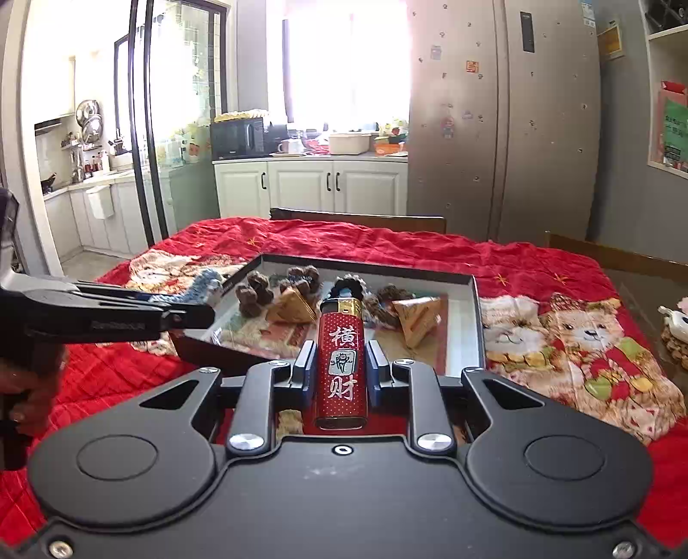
At what distance from the camera does the point at (x=262, y=113) appear?
Options: 1.99 m | 3.22 m
1.99 m
How far does the point at (x=241, y=152) lie from the point of view of this shot?
Options: 5.41 m | 3.28 m | 1.99 m
1.99 m
Going by depth from the camera, is the point at (x=482, y=99) the nearer one relative to the point at (x=415, y=326)?
Options: No | Yes
No
Camera distance of the point at (x=447, y=31)?
Options: 1.03 m | 0.53 m
1.03 m
The point at (x=370, y=213) vs the point at (x=358, y=396): is the first one nearer the camera?
Options: No | Yes
No
how far is the point at (x=358, y=396) from the point at (x=415, y=326) in real life
Options: 0.34 m | 0.23 m
0.23 m
